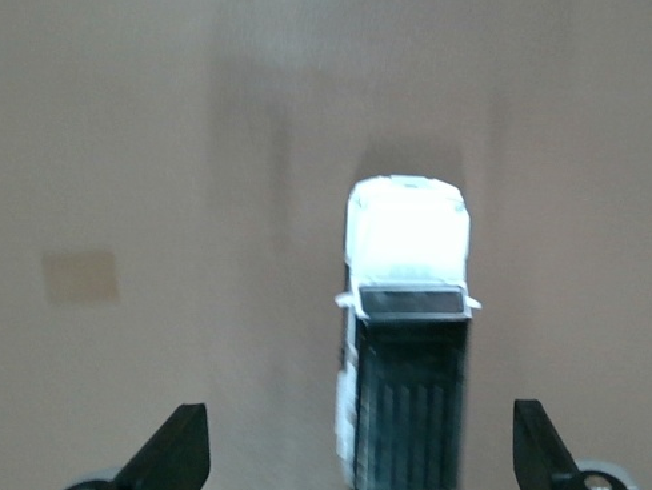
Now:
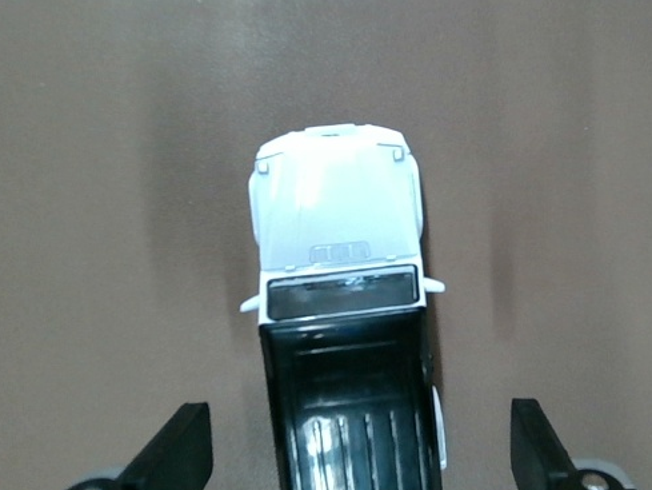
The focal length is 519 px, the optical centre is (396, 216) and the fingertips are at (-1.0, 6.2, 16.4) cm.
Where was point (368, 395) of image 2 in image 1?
[426, 375]
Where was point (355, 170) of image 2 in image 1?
[426, 214]
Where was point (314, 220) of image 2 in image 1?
[394, 247]
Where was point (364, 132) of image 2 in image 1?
[434, 186]
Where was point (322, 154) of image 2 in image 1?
[405, 199]
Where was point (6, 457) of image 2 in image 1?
[117, 396]
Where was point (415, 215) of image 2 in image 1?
[464, 251]
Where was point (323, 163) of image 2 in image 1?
[405, 206]
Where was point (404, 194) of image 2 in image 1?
[458, 235]
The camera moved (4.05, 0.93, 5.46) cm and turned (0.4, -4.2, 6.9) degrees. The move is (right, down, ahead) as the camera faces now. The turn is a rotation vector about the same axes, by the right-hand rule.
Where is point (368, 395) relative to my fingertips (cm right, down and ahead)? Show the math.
Same point in image 1: (426, 375)
Lens distortion: small
Without the rotation = (426, 375) rotated by (-0.4, 4.2, -6.9) degrees = (484, 373)
Parallax in x = 484 − 368 = 116 px
Pixels from centre = 484 − 396 = 88 px
Depth = (focal length × move right − pixels from centre × move ahead) / parallax = (519 × 4.05 − 88 × 5.46) / 116 = (2101.95 − 480.48) / 116 = 1621.47 / 116 = 14.0 cm
Right of the camera = (x − centre x) × depth / focal length = (368 − 396) × 14.0 / 519 = -0.8 cm
Down from the camera = (y − centre y) × depth / focal length = (395 − 216) × 14.0 / 519 = 4.8 cm
Offset = (right, down, depth) − fingertips = (-0.8, 4.8, 14.0) − (-1.0, 6.2, 16.4) = (0.2, -1.4, -2.4) cm
Would the fingertips close on that exact spot? maybe
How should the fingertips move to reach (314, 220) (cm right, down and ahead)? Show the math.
Same point in image 1: (394, 247)
Lens distortion: small
Without the rotation = (394, 247) rotated by (-0.4, 4.2, -6.9) degrees = (436, 248)
Parallax in x = 436 − 314 = 122 px
Pixels from centre = 436 − 396 = 40 px
Depth = (focal length × move right − pixels from centre × move ahead) / parallax = (519 × 4.05 − 40 × 5.46) / 122 = (2101.95 − 218.4) / 122 = 1883.55 / 122 = 15.4 cm
Right of the camera = (x − centre x) × depth / focal length = (314 − 396) × 15.4 / 519 = -2.4 cm
Down from the camera = (y − centre y) × depth / focal length = (220 − 216) × 15.4 / 519 = 0.1 cm
Offset = (right, down, depth) − fingertips = (-2.4, 0.1, 15.4) − (-1.0, 6.2, 16.4) = (-1.4, -6.1, -1.0) cm
Would the fingertips close on that exact spot? no
